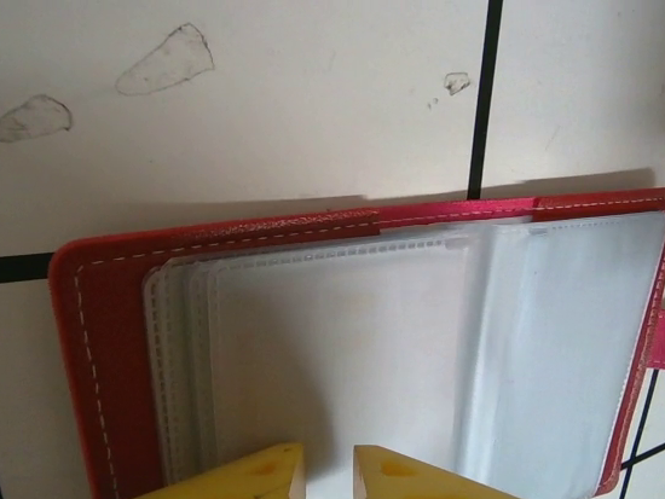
Question: In this wrist-cam shot, should you move up or down to point straight at the tile seen at [6, 319]? Answer in a sentence.
Answer: Camera frame says up.

Question: Does the end effector have to travel left to line up with the tile seen at [6, 319]? Return a boolean.
Answer: true

